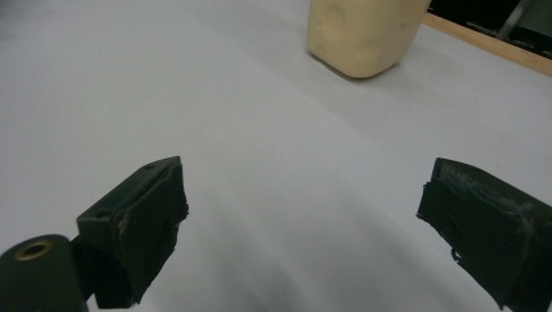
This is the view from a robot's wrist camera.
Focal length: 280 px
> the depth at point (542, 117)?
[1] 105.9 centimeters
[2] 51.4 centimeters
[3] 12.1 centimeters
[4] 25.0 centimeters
4
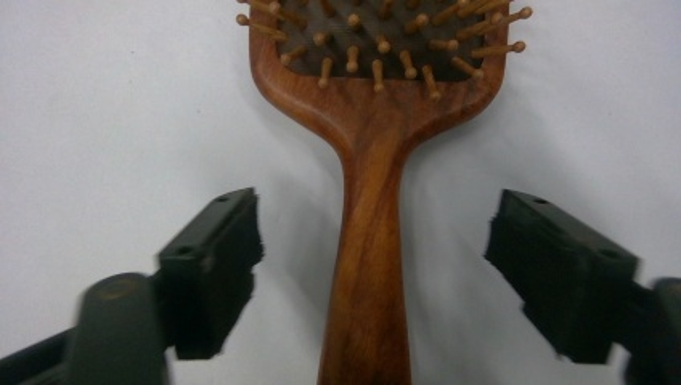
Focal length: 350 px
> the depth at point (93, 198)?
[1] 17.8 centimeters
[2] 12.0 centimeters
2
